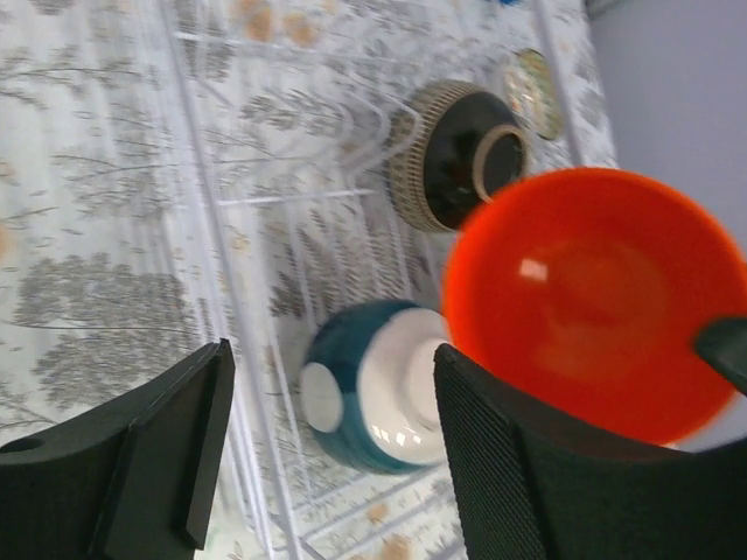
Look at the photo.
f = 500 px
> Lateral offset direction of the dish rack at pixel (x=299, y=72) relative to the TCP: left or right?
Left.
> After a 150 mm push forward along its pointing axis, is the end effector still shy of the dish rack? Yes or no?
Yes.
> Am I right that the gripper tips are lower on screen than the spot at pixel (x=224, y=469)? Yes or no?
No.
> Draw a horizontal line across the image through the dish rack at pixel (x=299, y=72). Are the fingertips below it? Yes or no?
Yes.
